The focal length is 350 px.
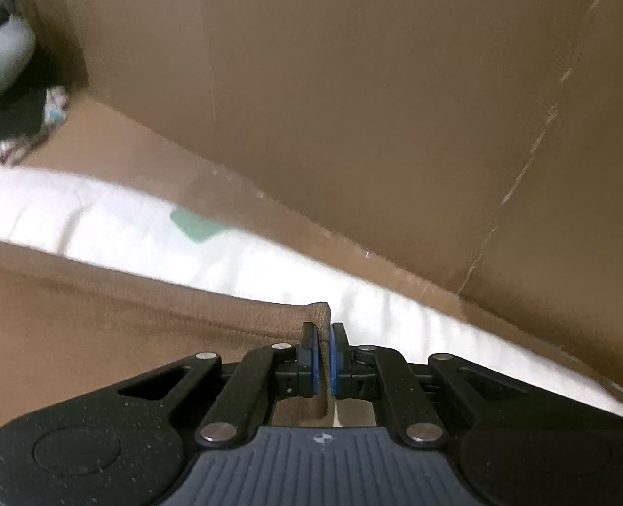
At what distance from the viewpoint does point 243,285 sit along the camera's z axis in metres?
0.189

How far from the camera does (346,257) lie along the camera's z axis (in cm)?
21.5

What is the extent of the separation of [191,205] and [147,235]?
0.042m

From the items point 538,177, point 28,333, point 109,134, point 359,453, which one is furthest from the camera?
point 109,134

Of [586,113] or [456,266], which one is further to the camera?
[456,266]

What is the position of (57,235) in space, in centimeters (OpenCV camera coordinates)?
(-18.5, -1.2, 20.4)

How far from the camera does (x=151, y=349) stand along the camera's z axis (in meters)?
0.151

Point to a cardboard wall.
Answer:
(328, 93)

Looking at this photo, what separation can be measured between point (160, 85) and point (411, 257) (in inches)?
9.62

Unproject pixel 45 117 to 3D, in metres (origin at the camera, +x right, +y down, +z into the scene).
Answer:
(-0.341, -0.170, 0.321)

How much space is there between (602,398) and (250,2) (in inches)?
11.35

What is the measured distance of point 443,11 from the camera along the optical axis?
96 millimetres

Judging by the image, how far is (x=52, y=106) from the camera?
0.332 m

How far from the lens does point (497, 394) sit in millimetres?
70

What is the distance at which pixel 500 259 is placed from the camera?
0.154 m

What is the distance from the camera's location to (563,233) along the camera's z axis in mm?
119

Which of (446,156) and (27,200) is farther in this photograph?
(27,200)

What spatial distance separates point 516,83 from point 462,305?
0.424 ft
